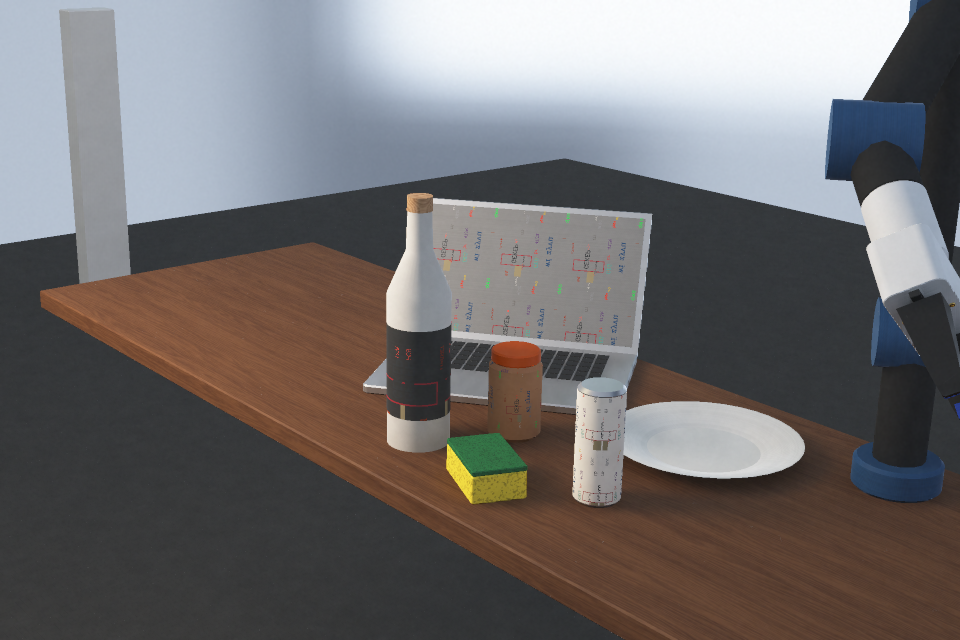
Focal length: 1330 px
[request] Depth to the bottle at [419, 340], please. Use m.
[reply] About 1.52 m.
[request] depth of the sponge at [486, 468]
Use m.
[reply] About 1.43 m.
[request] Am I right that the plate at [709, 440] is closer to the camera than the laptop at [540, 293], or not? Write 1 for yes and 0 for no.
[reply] 1
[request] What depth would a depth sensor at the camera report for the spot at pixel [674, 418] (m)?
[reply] About 1.66 m.
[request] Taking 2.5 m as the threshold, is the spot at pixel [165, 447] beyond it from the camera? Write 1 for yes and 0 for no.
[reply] 1
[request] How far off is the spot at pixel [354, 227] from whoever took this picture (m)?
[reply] About 6.25 m.
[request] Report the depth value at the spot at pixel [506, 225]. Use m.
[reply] About 1.95 m.
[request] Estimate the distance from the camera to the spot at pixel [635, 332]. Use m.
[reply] About 1.89 m.
